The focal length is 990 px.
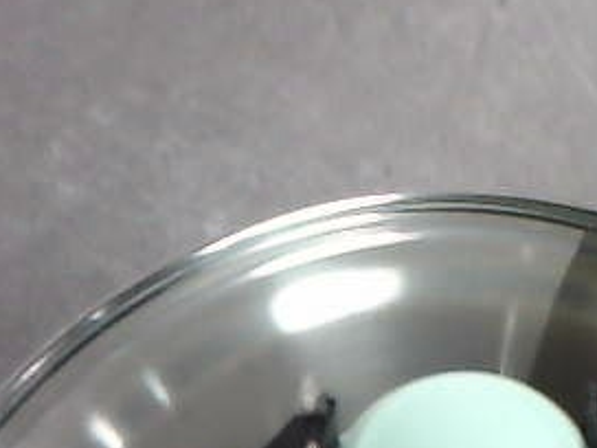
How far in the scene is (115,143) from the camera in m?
0.427

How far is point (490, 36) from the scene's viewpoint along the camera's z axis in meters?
0.454

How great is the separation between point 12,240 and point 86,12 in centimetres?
14.0

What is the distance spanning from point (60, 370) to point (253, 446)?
3.4cm

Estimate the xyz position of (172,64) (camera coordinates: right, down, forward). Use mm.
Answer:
(-55, -71, 458)

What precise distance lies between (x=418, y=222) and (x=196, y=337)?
0.044 m

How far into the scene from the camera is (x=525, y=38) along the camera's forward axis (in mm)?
451

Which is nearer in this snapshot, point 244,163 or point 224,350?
point 224,350

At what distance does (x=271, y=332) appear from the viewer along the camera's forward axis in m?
0.180

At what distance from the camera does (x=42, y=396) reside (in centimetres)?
17.0

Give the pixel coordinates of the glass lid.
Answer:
(187,405)

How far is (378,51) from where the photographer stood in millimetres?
453

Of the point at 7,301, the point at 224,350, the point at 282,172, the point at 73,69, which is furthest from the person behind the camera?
the point at 73,69

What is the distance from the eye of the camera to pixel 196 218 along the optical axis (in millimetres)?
395

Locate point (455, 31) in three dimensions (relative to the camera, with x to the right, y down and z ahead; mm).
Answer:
(73, -90, 459)

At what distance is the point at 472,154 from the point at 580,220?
0.234 meters

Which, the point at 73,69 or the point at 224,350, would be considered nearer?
the point at 224,350

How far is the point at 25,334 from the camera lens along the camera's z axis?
0.366 metres
